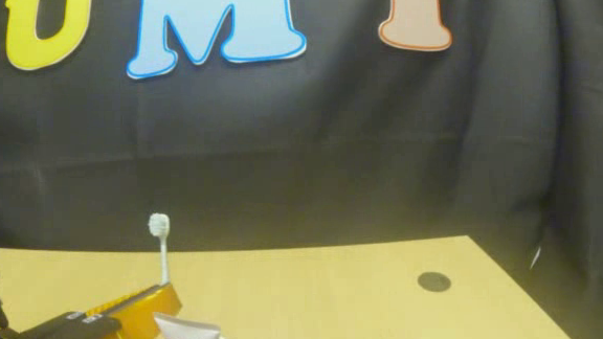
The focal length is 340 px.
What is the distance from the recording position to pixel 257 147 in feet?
1.953

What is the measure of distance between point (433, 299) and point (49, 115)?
838 millimetres

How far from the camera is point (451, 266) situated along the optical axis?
18.98 inches

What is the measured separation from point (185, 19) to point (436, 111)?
0.510 metres

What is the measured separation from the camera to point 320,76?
1.874ft

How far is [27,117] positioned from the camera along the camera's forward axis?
58.0cm

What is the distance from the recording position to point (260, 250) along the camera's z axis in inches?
22.34

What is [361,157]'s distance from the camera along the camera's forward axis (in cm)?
60.3

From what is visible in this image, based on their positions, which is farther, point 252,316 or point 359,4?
point 359,4

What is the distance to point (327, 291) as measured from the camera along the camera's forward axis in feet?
1.443

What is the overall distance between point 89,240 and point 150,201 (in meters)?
0.205

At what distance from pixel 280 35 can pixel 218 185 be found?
33.2 cm

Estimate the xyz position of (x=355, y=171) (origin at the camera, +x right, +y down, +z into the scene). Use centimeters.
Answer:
(9.8, 0.2, 60.7)

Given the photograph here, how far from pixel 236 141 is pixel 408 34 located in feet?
1.281

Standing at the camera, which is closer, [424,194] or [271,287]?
[271,287]

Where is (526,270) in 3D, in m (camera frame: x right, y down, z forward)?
(0.553, 0.260, 0.653)

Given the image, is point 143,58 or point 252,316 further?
point 143,58

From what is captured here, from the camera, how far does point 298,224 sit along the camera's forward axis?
0.624m

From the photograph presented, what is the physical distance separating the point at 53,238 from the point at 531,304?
37.82 inches

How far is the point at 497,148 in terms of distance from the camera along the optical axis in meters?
0.597

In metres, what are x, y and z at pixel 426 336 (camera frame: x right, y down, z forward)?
(0.151, 0.221, 0.333)
